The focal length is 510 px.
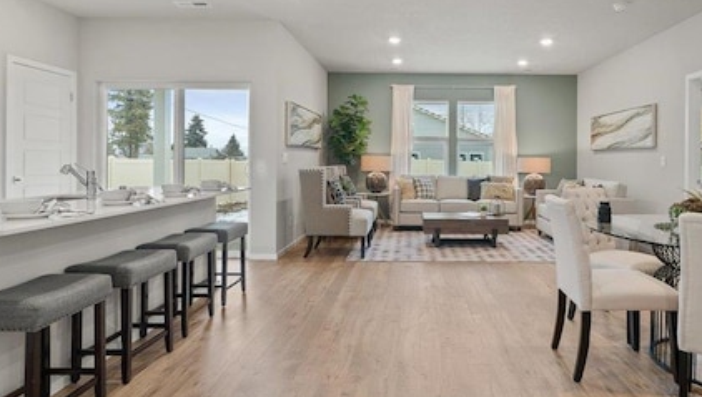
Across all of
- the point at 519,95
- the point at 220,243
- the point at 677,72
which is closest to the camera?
the point at 220,243

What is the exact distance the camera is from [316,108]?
8214 millimetres

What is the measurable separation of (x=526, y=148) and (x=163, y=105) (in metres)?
6.09

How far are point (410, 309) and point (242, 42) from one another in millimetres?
3655

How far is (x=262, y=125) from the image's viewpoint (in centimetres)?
588

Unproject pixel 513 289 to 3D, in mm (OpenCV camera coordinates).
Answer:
(1450, 810, 4440)

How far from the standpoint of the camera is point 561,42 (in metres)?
6.30

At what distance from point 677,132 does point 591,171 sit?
283 cm

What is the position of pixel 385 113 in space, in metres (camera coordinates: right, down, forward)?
(0.65, -1.56, 9.21)

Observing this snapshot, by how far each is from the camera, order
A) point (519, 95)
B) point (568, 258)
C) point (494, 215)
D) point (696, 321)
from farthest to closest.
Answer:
1. point (519, 95)
2. point (494, 215)
3. point (568, 258)
4. point (696, 321)

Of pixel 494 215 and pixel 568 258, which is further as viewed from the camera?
pixel 494 215

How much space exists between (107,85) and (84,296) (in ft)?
14.7

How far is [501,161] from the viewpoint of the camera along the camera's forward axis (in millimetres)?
8949

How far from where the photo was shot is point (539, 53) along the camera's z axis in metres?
7.06

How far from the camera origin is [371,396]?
2.55m

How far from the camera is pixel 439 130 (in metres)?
9.26

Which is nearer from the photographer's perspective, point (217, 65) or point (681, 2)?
point (681, 2)

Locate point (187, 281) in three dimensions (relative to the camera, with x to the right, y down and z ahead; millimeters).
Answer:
(-1038, 527, 3503)

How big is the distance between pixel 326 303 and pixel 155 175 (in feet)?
10.1

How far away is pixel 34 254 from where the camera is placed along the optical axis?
2535 millimetres

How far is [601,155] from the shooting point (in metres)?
7.58

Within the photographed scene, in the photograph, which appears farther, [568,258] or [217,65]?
[217,65]

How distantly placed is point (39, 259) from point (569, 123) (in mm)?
8448
